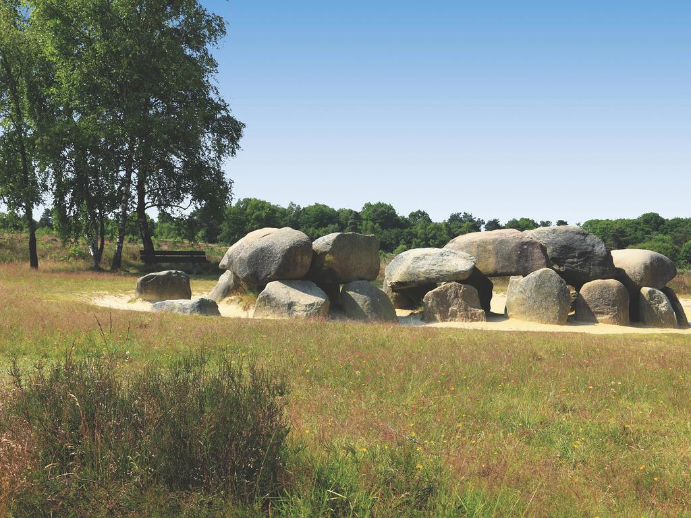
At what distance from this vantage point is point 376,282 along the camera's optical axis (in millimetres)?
26219

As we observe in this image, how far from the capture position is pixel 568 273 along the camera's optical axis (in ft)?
56.1

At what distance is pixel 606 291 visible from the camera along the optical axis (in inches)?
631

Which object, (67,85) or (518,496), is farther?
(67,85)

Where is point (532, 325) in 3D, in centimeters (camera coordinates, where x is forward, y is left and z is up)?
(1519, -531, -188)

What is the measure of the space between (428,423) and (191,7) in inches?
1145

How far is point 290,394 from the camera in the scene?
20.9 ft

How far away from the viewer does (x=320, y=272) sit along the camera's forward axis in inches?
648

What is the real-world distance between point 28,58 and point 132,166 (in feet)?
22.2

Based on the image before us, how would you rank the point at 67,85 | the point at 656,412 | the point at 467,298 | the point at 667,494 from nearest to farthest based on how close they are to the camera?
the point at 667,494
the point at 656,412
the point at 467,298
the point at 67,85

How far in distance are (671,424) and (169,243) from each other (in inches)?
1781

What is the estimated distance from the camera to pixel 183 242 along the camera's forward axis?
47906 millimetres

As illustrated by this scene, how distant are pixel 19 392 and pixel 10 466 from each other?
94cm

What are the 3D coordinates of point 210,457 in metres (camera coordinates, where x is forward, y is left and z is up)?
(3.73, 0.94, -1.38)

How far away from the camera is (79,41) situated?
26953 millimetres

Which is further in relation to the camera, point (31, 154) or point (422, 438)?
point (31, 154)

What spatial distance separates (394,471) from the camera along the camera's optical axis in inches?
144

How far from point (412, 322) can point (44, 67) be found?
24.2 m

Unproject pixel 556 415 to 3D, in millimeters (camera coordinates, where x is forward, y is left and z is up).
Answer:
(5918, -2328, -1725)

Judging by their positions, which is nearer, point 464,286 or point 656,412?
point 656,412

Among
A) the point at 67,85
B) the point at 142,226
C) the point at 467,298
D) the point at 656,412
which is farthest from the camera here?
the point at 142,226

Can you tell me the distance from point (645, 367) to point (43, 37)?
2937 centimetres

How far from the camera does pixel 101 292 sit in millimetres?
18391
